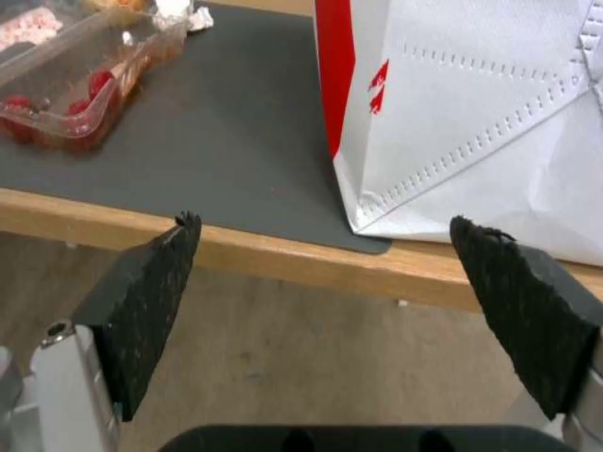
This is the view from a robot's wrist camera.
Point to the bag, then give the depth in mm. column 470, row 95, 163 mm
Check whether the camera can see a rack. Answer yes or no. no
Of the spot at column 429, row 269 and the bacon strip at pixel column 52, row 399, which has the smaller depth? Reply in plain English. I don't see a bacon strip.
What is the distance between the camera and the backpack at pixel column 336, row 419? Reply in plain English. The camera can't see the backpack from here.
